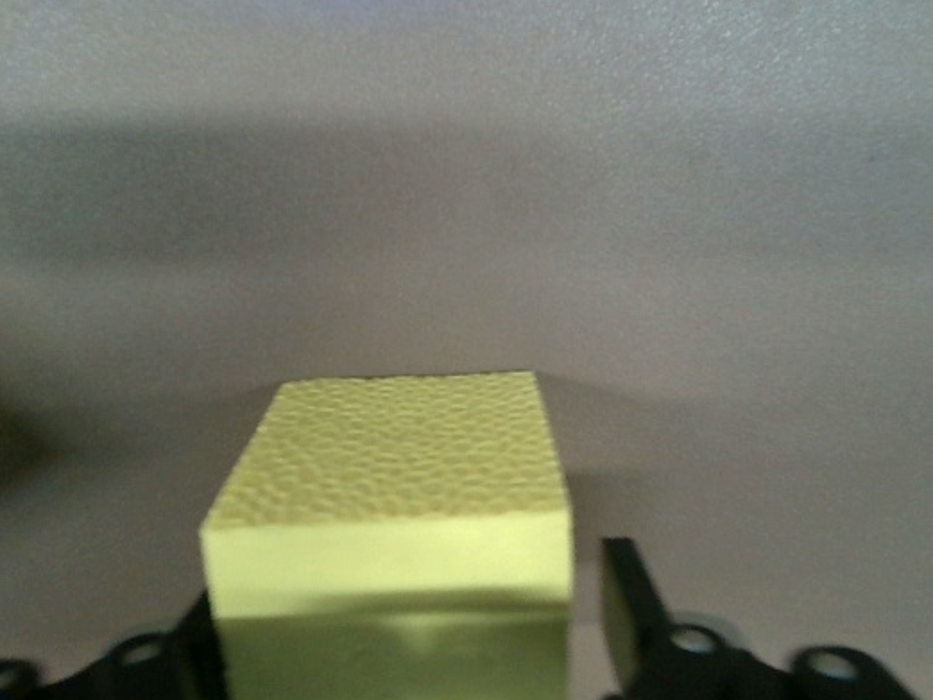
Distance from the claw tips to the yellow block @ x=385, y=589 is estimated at 0.055 m.
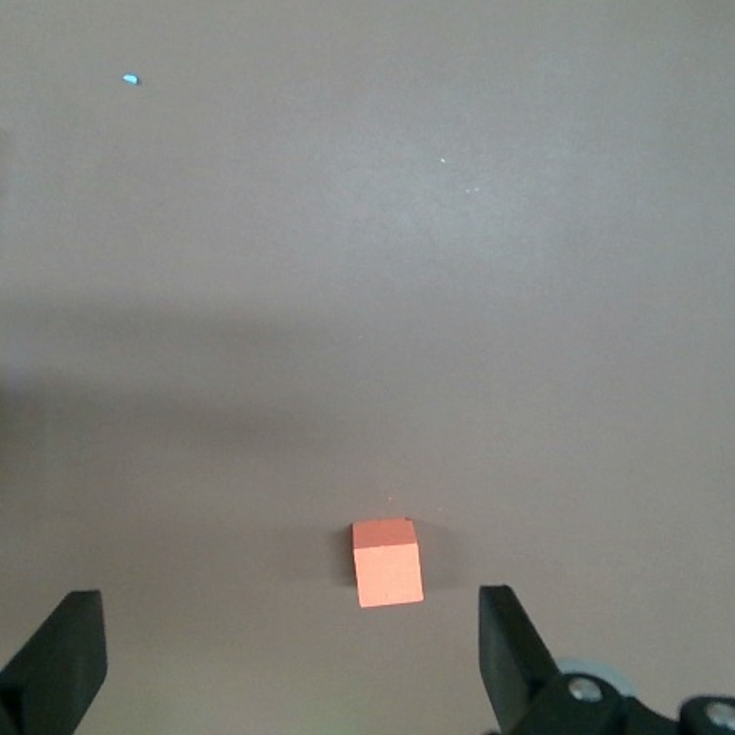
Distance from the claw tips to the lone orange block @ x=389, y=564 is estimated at 0.447 m.
